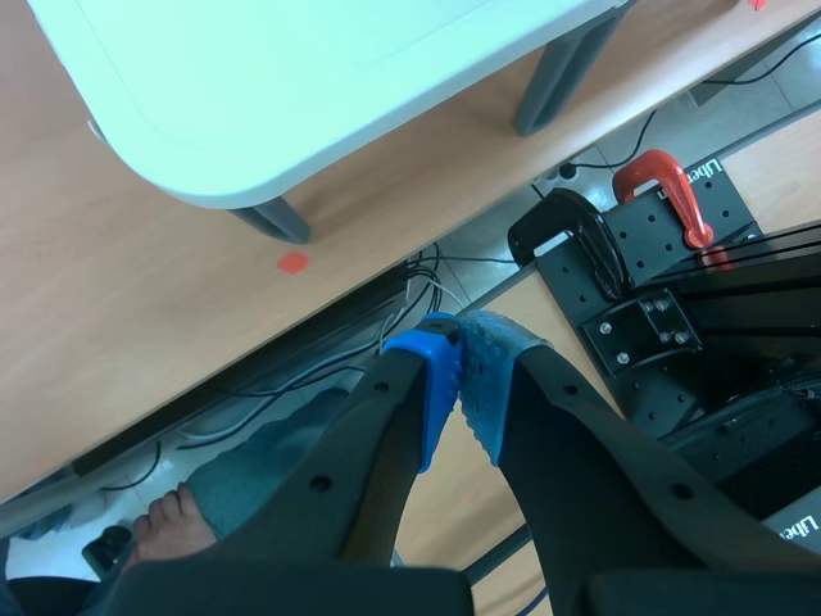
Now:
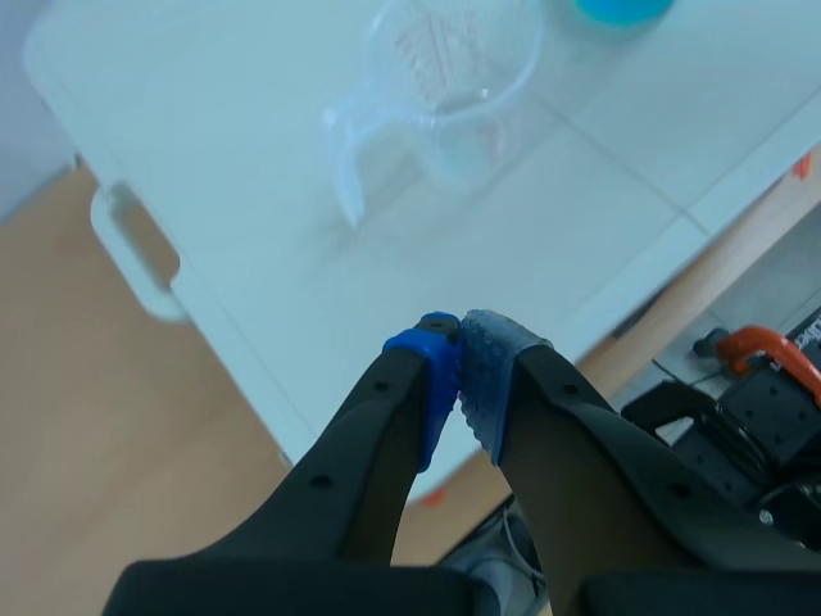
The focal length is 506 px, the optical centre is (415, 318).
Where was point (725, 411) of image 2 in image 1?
[604, 225]
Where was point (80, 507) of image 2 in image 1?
out of view
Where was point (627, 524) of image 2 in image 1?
on the gripper
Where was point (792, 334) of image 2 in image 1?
[686, 169]
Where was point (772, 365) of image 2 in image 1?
[660, 193]
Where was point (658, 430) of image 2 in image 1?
[537, 248]
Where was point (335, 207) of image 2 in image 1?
out of view
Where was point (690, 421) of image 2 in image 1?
[567, 235]
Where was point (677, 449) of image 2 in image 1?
[548, 257]
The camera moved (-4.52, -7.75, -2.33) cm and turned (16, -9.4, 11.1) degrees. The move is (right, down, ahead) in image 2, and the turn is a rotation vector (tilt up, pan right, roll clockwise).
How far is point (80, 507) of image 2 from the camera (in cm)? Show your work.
Match in image 1: out of view, so can't triangulate
Depth ≈ 55.7 cm
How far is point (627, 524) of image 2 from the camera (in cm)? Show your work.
Match in image 1: it moves with the camera, so can't triangulate
Depth ≈ 6.7 cm
